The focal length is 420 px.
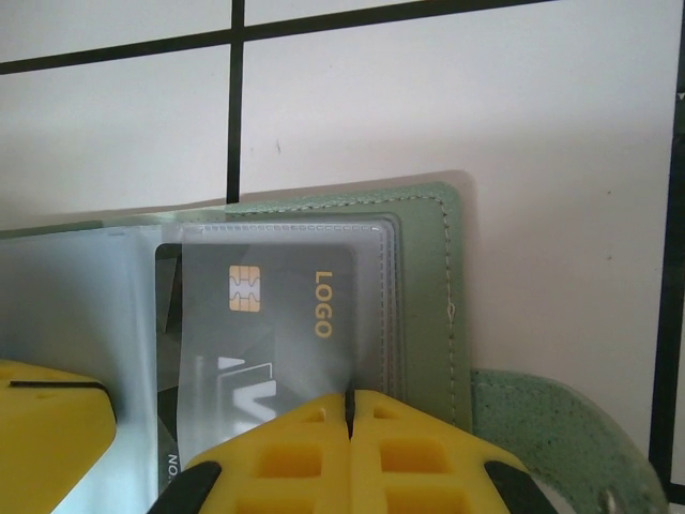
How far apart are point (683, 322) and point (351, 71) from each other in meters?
0.088

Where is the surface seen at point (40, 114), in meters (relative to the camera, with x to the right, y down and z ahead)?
(-0.097, -0.047, 0.135)

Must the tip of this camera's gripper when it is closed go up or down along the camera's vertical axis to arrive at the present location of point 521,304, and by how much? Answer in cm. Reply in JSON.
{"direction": "up", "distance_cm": 2.5}

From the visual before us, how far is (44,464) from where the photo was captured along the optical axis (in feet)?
0.309

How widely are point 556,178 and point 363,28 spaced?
0.183ft

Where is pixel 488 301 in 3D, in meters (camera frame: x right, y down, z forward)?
(0.032, 0.009, 0.092)

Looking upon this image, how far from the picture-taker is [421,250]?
0.095 metres

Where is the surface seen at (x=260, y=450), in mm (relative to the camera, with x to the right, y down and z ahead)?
(-13, 31, 68)

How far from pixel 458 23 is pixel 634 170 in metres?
0.048

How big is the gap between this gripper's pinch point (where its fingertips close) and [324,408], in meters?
0.014

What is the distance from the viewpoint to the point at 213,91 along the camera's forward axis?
0.113 meters

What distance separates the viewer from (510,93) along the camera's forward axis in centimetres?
8.9

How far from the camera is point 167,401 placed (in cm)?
10.9

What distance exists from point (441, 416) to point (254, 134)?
82 mm

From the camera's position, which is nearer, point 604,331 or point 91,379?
point 604,331

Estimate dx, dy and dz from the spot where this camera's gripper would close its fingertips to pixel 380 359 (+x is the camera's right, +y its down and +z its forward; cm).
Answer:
(0.6, -1.3, 0.2)

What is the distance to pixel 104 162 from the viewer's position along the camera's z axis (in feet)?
0.416

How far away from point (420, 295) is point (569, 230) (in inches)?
1.32

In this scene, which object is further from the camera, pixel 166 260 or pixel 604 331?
pixel 166 260

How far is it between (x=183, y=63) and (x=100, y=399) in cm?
9.4

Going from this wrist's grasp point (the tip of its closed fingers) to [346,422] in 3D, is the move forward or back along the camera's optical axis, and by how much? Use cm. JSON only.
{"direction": "back", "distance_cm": 1.7}

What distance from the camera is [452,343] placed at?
93 millimetres

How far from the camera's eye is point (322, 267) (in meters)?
0.097

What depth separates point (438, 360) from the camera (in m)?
0.094

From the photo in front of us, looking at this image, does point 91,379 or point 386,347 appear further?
point 91,379
